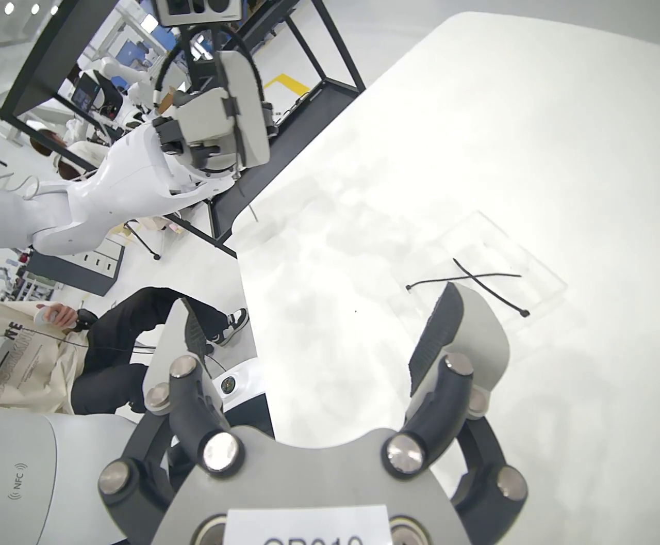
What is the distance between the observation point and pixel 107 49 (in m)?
2.79

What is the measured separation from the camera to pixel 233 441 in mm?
61

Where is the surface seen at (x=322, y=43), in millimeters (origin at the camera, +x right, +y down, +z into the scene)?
(18, -2332, 2196)

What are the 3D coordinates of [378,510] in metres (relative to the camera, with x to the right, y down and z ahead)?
(0.013, 0.049, 0.052)

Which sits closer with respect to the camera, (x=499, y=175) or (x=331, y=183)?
(x=499, y=175)

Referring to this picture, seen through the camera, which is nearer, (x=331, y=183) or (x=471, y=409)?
(x=471, y=409)

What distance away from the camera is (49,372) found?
839mm

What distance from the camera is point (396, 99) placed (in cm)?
39.2

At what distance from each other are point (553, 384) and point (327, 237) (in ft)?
0.94

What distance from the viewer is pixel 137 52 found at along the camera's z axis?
294.4cm

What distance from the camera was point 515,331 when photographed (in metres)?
0.20

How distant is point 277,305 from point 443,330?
12.11 inches

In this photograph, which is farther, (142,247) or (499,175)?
(142,247)

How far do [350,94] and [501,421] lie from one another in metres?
1.05

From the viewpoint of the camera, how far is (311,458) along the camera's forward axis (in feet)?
0.20

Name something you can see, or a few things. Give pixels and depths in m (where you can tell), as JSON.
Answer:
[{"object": "zip tie", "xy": [251, 212]}, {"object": "table", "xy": [465, 129], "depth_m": 0.299}, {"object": "tray", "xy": [535, 273], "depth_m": 0.204}]

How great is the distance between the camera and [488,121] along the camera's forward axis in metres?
0.28

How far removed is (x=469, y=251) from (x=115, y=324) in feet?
3.83
